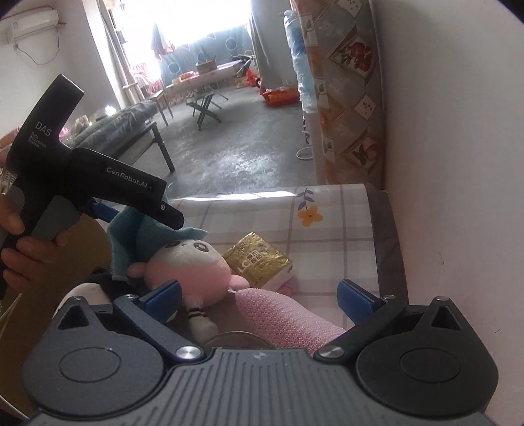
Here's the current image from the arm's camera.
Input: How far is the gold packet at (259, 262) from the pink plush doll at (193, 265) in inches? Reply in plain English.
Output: Straight-line distance, the gold packet to the pink plush doll at (193, 265): 3 inches.
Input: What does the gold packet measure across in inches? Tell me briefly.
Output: Width-wise, the gold packet comes in at 2 inches.
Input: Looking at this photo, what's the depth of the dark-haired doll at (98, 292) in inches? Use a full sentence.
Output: The dark-haired doll at (98, 292) appears at a camera distance of 8 inches.
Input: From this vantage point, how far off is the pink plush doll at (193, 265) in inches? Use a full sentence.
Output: The pink plush doll at (193, 265) has a depth from the camera of 9 inches.
